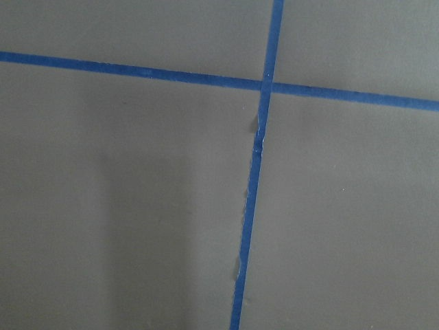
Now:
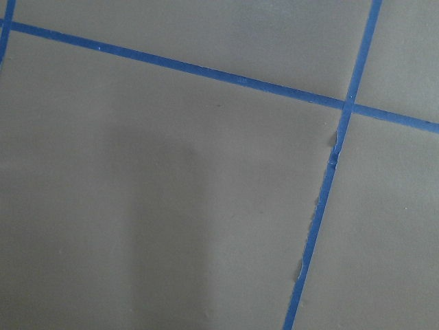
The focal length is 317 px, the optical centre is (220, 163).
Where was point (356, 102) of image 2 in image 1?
[274, 80]
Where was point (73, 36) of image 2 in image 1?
out of view
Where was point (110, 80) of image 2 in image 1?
[4, 90]
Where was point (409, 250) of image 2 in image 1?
[351, 233]
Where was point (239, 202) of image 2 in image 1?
[164, 205]
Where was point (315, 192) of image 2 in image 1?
[244, 184]
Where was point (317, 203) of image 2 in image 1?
[247, 196]
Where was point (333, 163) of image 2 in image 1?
[258, 150]
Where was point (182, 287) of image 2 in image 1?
[119, 300]
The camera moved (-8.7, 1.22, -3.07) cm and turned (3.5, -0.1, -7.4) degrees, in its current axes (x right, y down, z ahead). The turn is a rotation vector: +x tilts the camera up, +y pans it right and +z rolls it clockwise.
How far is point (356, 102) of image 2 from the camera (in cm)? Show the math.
Same point in image 1: (274, 80)
Lens distortion: small
With the camera's turn undone = (274, 80) rotated by (-3.5, 0.1, 7.4) degrees = (283, 108)
Parallax in x = 283 - 356 = -73 px
Pixels from centre = 283 - 220 = 63 px
Depth = (focal length · move right - pixels from centre · move ahead) / parallax = (317 · (-8.7) - 63 · (-3.07)) / (-73) = (-2757.9 - (-193.41)) / (-73) = -2564.49 / (-73) = 35.1 cm
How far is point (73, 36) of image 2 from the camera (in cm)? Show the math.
Same point in image 1: out of view, so can't triangulate
Depth by eye ≈ 36.2 cm
